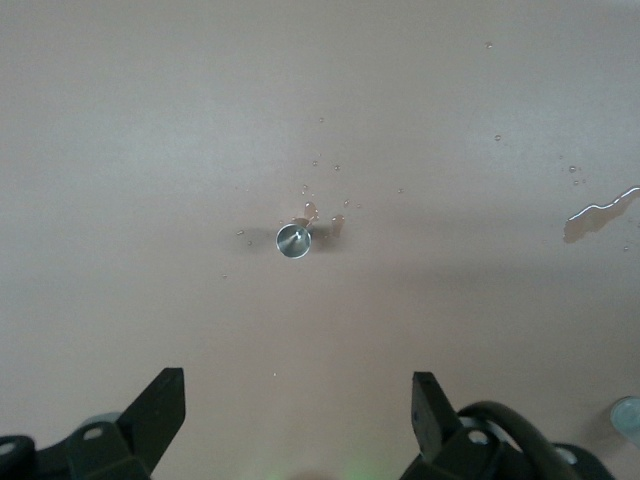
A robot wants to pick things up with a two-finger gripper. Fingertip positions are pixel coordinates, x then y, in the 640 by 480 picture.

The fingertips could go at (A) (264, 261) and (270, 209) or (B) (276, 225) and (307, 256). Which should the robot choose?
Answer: B

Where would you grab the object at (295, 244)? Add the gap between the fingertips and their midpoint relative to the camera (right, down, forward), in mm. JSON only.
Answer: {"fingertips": [[274, 227], [314, 250]], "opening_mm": 71, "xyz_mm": [-45, -8, 604]}

